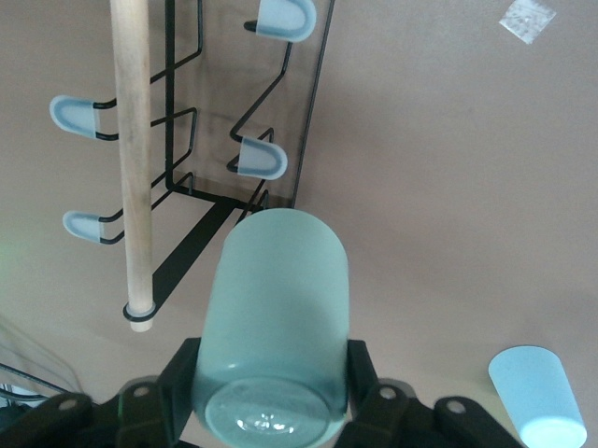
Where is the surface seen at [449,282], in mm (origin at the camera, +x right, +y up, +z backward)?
(156, -60, -378)

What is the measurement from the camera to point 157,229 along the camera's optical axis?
1.331 feet

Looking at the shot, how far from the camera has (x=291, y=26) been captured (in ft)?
0.499

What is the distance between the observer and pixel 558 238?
1.100ft

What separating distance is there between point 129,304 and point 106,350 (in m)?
0.397

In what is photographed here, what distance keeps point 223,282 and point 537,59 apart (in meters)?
0.283

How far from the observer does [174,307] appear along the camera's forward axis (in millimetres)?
465

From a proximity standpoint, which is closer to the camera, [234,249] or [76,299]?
[234,249]

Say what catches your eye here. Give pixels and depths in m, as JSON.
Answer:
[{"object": "pale green plastic tumbler", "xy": [273, 331], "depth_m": 0.124}]

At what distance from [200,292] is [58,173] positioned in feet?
0.677

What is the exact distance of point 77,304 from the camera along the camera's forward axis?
0.496 m

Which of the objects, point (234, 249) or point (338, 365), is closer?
point (338, 365)

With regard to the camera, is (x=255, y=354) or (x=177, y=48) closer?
(x=255, y=354)

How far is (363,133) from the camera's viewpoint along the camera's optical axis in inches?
12.54

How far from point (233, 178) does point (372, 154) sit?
13.7 cm

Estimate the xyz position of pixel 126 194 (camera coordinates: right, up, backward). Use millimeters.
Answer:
(-85, 15, -175)

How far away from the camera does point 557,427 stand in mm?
341

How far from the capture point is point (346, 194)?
0.349 metres
